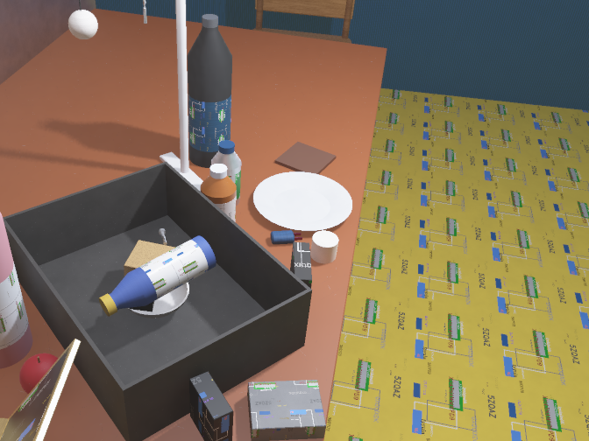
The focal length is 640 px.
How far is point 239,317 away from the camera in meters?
1.022

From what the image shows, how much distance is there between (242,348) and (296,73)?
41.22 inches

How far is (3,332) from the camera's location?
0.869 meters

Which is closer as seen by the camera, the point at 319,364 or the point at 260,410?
the point at 260,410

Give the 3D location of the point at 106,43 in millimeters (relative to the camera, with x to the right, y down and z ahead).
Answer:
(-538, -508, 1813)

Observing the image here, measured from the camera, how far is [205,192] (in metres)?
1.122

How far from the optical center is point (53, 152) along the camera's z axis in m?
1.352

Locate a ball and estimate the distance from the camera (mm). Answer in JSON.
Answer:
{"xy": [82, 24], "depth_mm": 992}

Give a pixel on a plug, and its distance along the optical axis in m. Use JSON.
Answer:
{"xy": [284, 237], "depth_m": 1.167}

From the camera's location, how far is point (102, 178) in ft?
4.236

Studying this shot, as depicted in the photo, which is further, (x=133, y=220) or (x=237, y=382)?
(x=133, y=220)

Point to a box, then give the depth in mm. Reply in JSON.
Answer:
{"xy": [209, 409], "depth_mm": 790}

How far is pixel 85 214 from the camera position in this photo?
108.1 centimetres

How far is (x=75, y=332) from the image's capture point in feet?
2.768

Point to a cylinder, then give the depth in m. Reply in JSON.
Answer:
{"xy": [323, 247], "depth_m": 1.121}

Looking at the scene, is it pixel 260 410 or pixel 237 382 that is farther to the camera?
pixel 237 382

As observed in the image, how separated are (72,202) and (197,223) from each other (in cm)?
21.4

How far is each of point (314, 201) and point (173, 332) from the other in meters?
0.430

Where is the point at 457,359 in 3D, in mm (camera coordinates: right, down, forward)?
(506, 433, 2030)

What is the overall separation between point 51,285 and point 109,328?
137 mm

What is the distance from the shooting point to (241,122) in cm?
151.6
